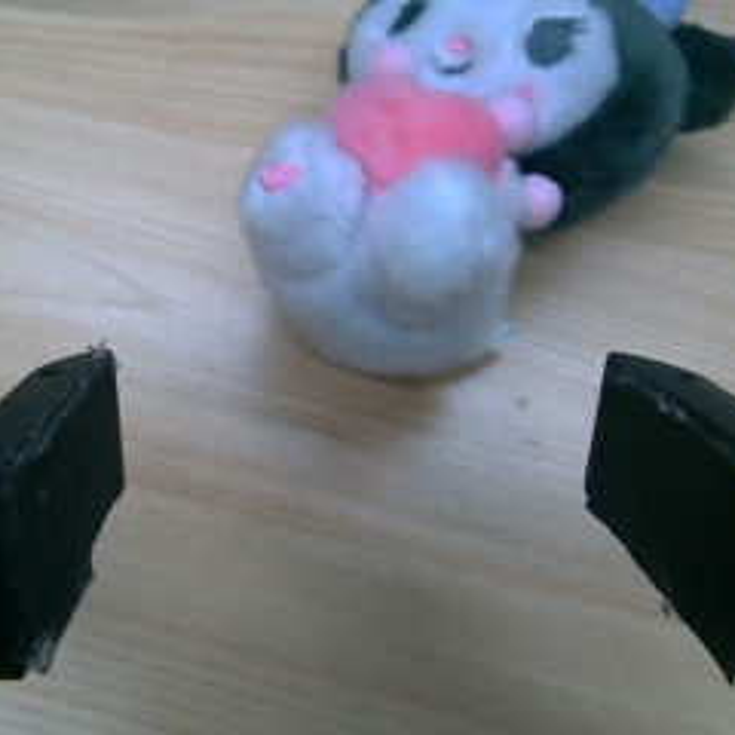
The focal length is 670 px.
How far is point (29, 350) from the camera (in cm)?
14.9
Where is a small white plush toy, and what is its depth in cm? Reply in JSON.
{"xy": [393, 203], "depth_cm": 10.7}
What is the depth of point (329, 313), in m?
0.124
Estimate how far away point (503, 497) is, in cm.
13.7
